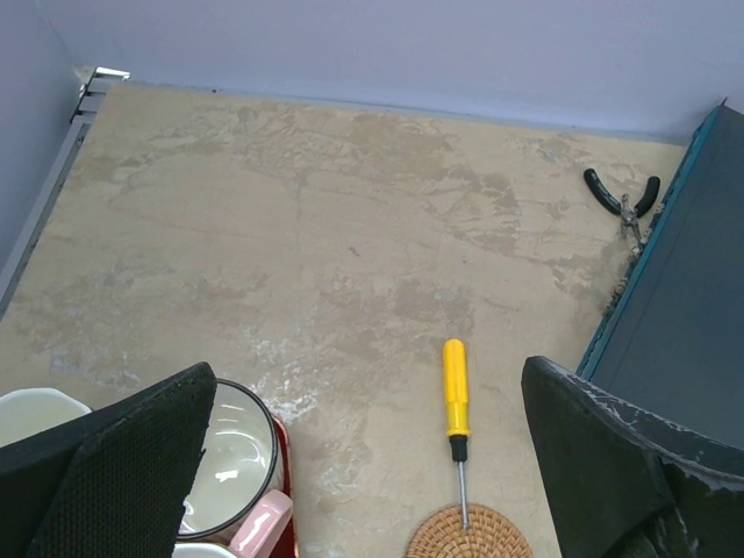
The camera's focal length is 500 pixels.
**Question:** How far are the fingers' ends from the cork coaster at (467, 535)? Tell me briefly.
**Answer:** Measured from the fingertips, the cork coaster at (467, 535) is 10.7 inches away.

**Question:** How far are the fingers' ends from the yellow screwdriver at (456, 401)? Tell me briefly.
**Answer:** Measured from the fingertips, the yellow screwdriver at (456, 401) is 10.4 inches away.

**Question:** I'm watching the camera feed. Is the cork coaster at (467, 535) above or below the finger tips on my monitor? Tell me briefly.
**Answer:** In the 2D image, the cork coaster at (467, 535) is below the finger tips.

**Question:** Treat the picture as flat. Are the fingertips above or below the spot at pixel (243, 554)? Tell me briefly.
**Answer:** The fingertips appear above the spot at pixel (243, 554) in the picture.

